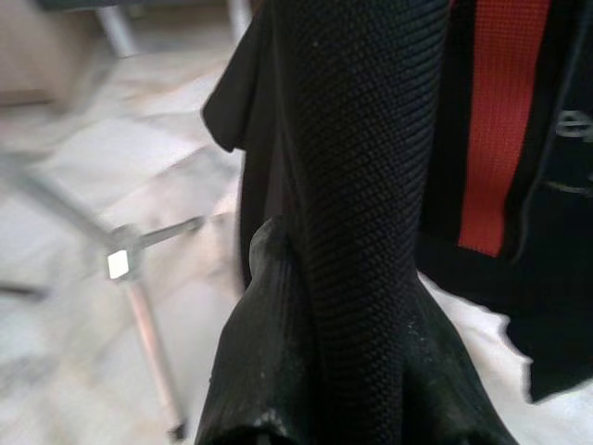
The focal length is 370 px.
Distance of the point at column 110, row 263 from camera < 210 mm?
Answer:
No
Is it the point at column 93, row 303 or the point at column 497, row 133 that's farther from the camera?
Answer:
The point at column 93, row 303
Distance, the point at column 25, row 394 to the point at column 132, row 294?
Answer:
418 mm
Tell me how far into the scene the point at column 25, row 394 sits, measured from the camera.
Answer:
727 mm
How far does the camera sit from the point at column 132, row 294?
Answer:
538 mm
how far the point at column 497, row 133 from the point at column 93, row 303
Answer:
886 mm
